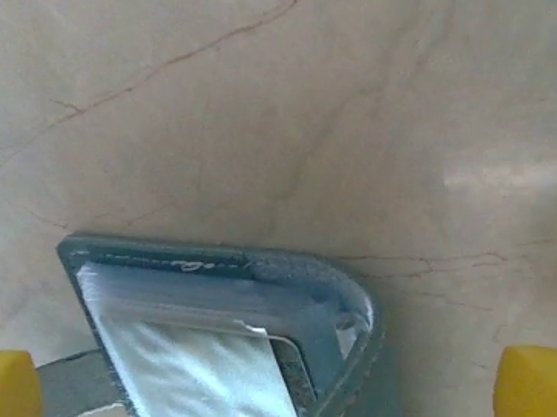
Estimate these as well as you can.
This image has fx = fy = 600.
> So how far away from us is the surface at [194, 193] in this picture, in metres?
0.128 metres
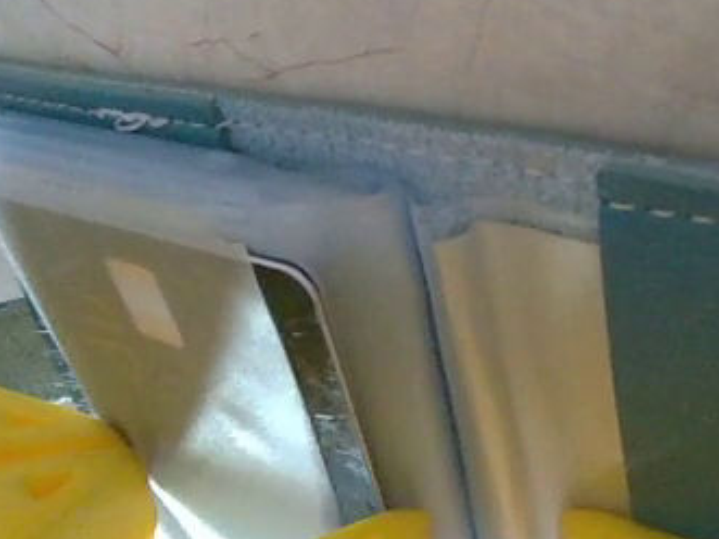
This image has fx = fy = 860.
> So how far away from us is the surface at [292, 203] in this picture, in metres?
0.078 metres
